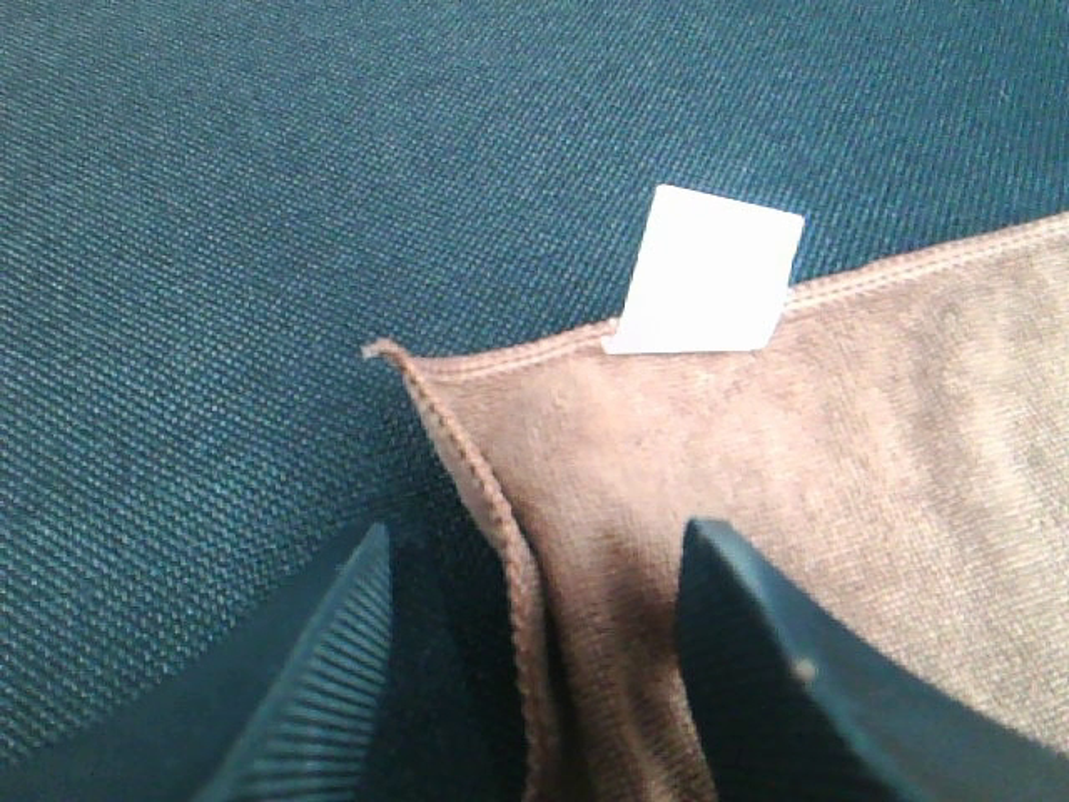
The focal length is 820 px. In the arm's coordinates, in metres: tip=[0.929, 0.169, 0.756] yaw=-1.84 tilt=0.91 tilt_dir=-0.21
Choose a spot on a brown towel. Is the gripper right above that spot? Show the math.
Brown towel: at (886, 450)
Spot straight below the gripper: (533, 598)
Error right in the image ≈ 0.062 m
Error up in the image ≈ 0.027 m
Image right, in the arm's axes = (cos(yaw), sin(yaw)) = (cos(-1.84), sin(-1.84)) = (-0.266, -0.964)
Image up, in the arm's axes = (-sin(yaw), cos(yaw)) = (0.964, -0.266)
Move = error right · image right + error up · image up = 0.062 · (-0.266, -0.964) + 0.027 · (0.964, -0.266) = (0.010, -0.067) m
Goal = tip + move = (0.929, 0.169) + (0.010, -0.067) = (0.939, 0.102) m
Length of the move = √(0.010² + (-0.067)²) = 0.068 m
Lined up (within 0.02 m)? 0.068 ≥ 0.02, so no
